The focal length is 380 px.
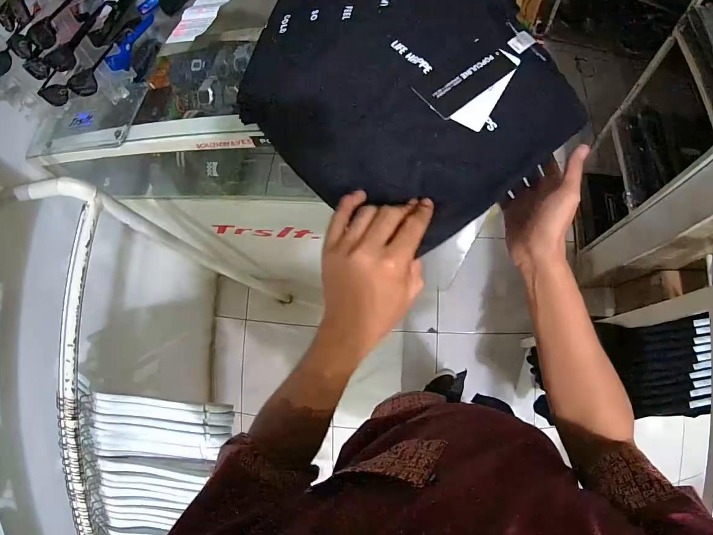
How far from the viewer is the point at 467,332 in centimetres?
143.3

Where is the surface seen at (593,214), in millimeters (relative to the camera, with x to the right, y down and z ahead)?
(955, -210, 1312)

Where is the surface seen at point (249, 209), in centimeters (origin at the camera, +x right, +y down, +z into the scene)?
(-25.5, -13.2, 86.2)

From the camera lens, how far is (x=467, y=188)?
35.5 cm

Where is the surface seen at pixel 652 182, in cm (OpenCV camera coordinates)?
(87.1, -24.8, 85.3)

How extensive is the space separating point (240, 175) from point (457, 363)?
108.8 cm

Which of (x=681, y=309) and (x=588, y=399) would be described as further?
(x=681, y=309)

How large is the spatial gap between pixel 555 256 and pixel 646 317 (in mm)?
431

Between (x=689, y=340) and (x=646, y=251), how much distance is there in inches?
21.00

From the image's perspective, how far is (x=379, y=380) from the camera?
1410 mm

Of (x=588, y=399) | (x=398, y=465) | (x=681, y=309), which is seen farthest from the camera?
(x=681, y=309)

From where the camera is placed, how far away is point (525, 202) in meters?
0.375

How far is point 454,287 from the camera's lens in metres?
1.451

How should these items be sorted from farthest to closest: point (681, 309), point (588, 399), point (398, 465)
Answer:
point (681, 309) > point (588, 399) > point (398, 465)

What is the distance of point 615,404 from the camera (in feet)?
0.996

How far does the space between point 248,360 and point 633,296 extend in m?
1.566

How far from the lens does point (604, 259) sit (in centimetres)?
114.7

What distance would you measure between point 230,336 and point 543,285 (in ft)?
4.609

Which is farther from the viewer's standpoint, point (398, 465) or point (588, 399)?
point (588, 399)

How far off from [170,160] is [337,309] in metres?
0.566

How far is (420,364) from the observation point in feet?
4.586

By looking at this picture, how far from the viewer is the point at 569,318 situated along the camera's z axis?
321 mm
